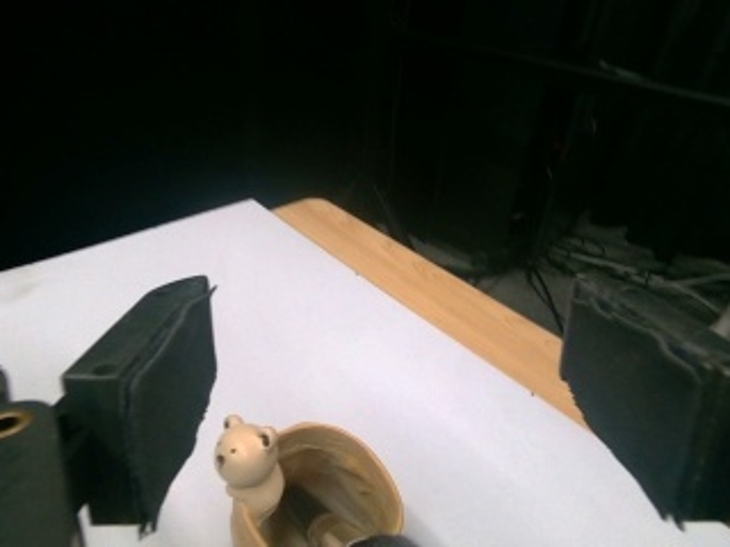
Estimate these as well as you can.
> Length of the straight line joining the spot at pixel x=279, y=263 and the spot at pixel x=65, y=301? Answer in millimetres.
Approx. 197mm.
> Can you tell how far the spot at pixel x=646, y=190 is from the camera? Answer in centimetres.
Approx. 184.2cm.
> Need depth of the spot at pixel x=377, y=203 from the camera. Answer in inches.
Approx. 63.0in.
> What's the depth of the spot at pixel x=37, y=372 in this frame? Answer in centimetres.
Approx. 35.8cm.
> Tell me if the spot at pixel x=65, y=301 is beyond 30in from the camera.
No.
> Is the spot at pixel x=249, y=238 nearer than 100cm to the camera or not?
Yes.
